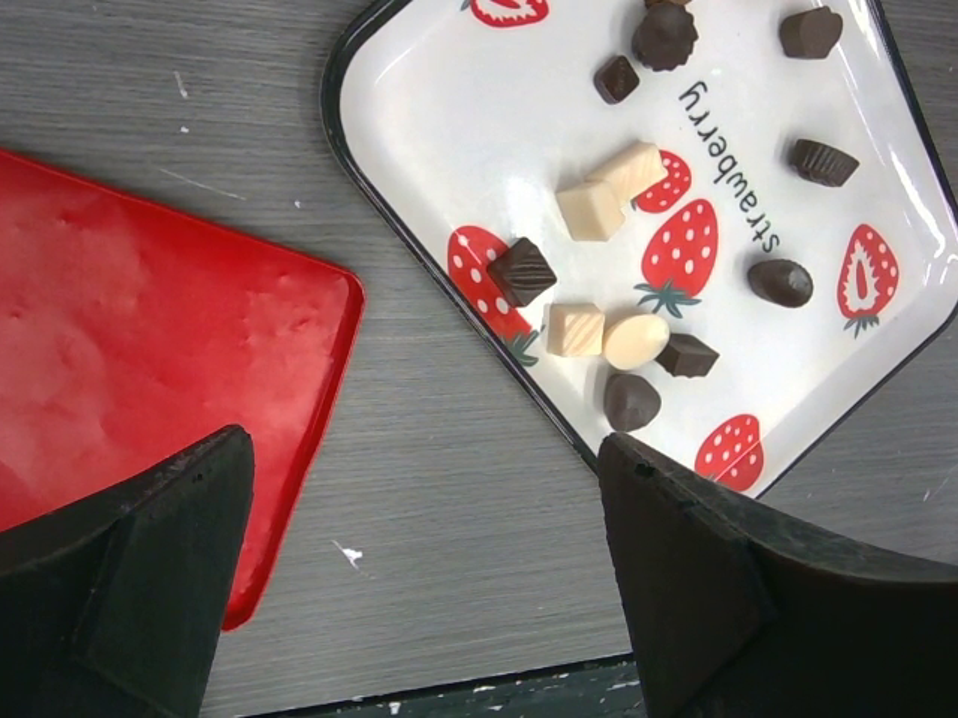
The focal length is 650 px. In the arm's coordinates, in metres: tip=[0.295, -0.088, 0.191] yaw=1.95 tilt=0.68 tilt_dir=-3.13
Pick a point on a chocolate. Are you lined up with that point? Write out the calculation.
Chocolate: at (520, 272)
Going straight down, the gripper lands at: (326, 315)
Error right in the image: about 0.093 m
Error up in the image: about 0.020 m
Image right, in the arm's axes = (cos(yaw), sin(yaw)) = (cos(1.95), sin(1.95)) = (-0.370, 0.929)
Image up, in the arm's axes = (-sin(yaw), cos(yaw)) = (-0.929, -0.370)
Move = error right * image right + error up * image up = 0.093 * (-0.370, 0.929) + 0.020 * (-0.929, -0.370) = (-0.053, 0.079) m
Target = tip + move = (0.295, -0.088) + (-0.053, 0.079) = (0.242, -0.009) m
Distance to move = sqrt((-0.053)^2 + 0.079^2) = 0.095 m
Lined up (within 0.02 m)? 0.095 >= 0.02, so no
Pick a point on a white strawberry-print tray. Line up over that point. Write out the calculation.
White strawberry-print tray: at (472, 123)
Going straight down, the gripper lands at: (326, 315)
Error right in the image: about 0.070 m
Error up in the image: about 0.089 m
Image right, in the arm's axes = (cos(yaw), sin(yaw)) = (cos(1.95), sin(1.95)) = (-0.370, 0.929)
Image up, in the arm's axes = (-sin(yaw), cos(yaw)) = (-0.929, -0.370)
Move = error right * image right + error up * image up = 0.070 * (-0.370, 0.929) + 0.089 * (-0.929, -0.370) = (-0.109, 0.032) m
Target = tip + move = (0.295, -0.088) + (-0.109, 0.032) = (0.186, -0.056) m
Distance to move = sqrt((-0.109)^2 + 0.032^2) = 0.114 m
Lined up before moving (within 0.02 m)? 0.114 >= 0.02, so no
